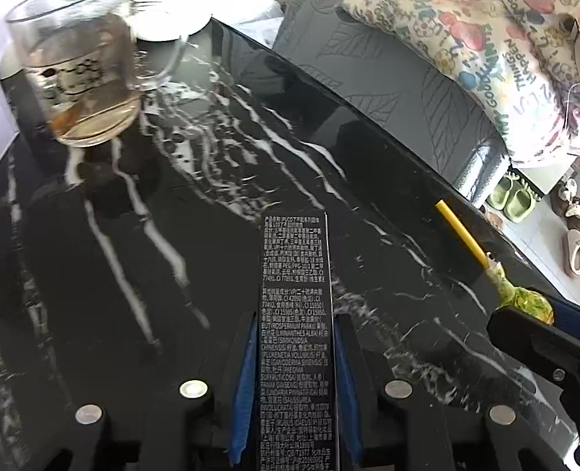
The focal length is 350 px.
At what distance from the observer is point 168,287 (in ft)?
0.549

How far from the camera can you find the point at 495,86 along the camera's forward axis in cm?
25.3

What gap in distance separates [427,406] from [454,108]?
0.365 meters

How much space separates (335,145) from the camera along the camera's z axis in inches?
9.44

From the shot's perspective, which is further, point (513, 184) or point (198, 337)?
point (513, 184)

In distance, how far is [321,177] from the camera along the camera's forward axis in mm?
220

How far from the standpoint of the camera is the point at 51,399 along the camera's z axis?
12.6 cm

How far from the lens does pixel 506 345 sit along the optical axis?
116 mm

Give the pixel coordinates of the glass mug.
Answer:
(78, 74)

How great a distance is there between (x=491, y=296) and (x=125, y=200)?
8.97 inches

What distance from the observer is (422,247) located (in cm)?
19.7

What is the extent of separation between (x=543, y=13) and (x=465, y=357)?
0.999ft

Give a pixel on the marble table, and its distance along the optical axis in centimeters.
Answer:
(94,303), 15.7 centimeters

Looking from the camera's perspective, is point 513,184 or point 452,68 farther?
point 513,184

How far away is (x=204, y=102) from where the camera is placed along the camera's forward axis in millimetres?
254

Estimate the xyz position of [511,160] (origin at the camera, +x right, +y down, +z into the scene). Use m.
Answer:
(0.243, -0.082, 0.322)

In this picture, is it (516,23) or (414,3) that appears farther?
(414,3)

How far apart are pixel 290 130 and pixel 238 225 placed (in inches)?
3.58

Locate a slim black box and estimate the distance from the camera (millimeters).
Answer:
(298,358), 109 millimeters

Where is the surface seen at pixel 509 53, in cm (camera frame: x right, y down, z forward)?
(19.6, -16.2, 23.6)
